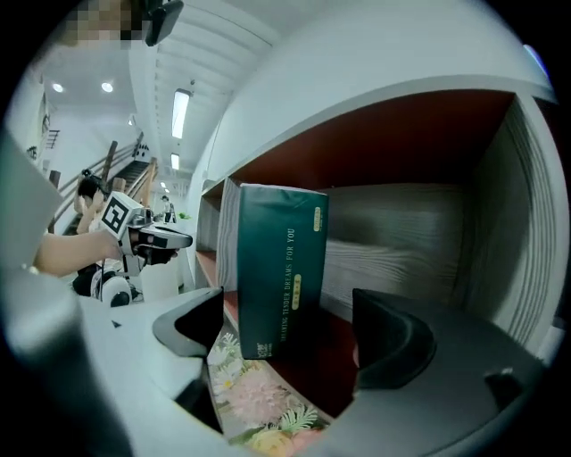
What is the true 3D distance from point (252,191) to point (369,245), in centimetres?

16.2 centimeters

Which is the more distant of point (254,200) and point (353,222)?

point (353,222)

I need to know: is point (269,146) over 20 centimeters from the camera? True or false?

false

